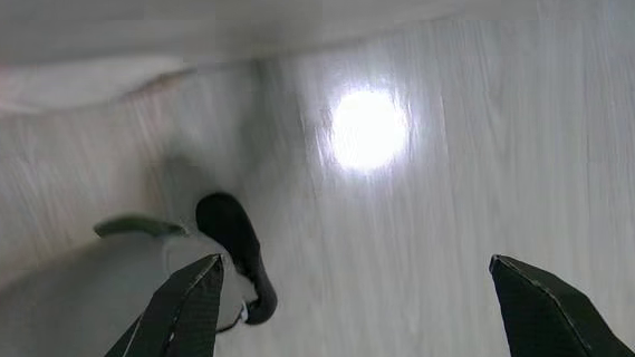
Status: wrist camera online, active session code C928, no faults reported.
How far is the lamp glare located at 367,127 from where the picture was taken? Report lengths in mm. 589 millimeters
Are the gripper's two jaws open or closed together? The jaws are open, with a wide gap between them.
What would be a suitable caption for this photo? A gripper's view down onto a surface with a wood-grain look and a bright reflection.
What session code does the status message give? The active session code is C928.
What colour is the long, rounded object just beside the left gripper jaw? Black
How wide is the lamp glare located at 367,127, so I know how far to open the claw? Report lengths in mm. 101 millimeters
